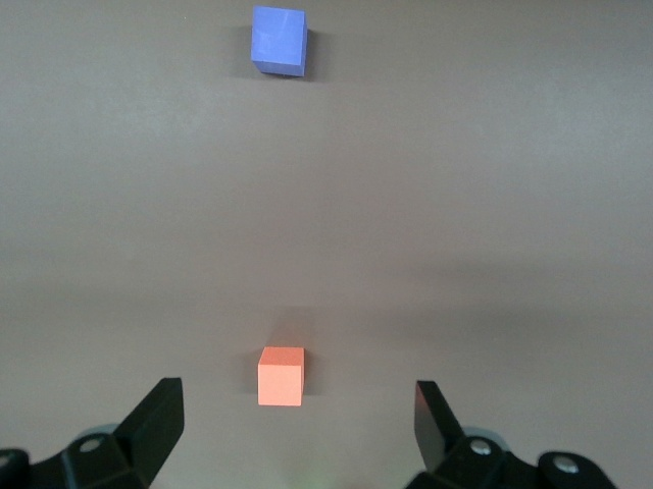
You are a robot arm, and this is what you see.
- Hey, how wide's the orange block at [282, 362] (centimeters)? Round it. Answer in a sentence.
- The real-world width of the orange block at [282, 362] is close to 6 centimeters.
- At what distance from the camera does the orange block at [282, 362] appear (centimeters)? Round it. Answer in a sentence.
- From the viewpoint of this photo, the orange block at [282, 362] is 55 centimeters away.
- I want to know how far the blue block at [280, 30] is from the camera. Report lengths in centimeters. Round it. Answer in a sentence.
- The blue block at [280, 30] lies at roughly 46 centimeters from the camera.
